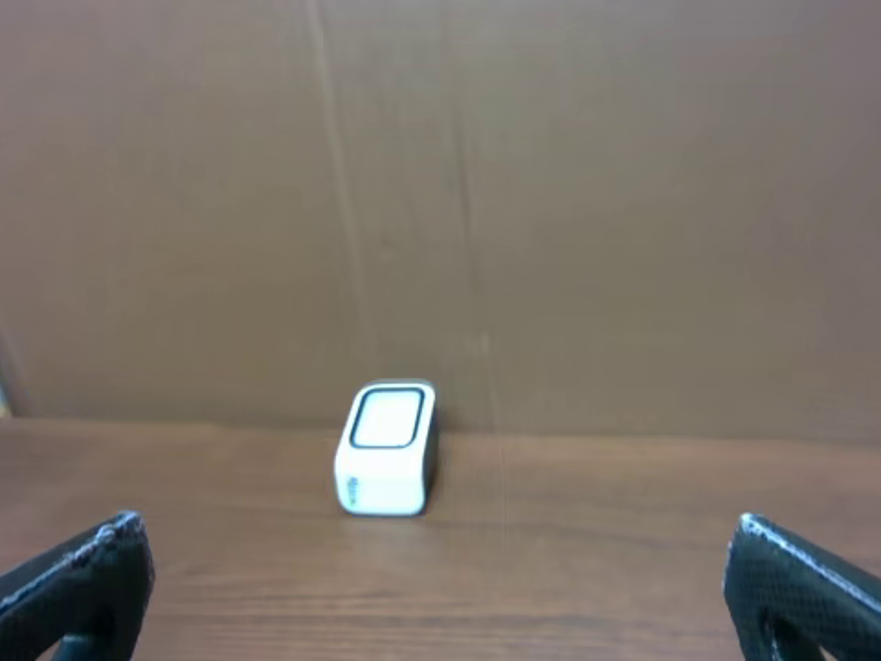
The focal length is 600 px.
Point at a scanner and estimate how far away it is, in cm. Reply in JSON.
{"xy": [390, 447], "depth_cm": 58.9}
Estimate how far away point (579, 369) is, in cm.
65.6
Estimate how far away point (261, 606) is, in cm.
50.1
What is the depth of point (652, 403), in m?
0.64
